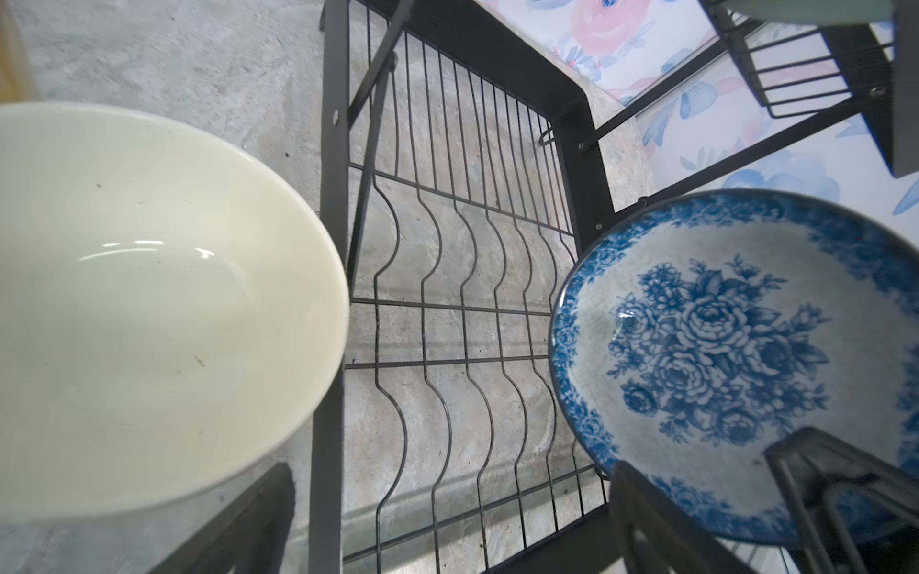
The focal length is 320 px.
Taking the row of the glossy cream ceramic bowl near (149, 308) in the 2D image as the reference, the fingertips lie below it.
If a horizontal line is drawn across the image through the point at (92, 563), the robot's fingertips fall above it.
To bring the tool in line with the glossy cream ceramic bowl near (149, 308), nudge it left.
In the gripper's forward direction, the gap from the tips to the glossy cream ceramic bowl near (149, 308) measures 8.0 cm.
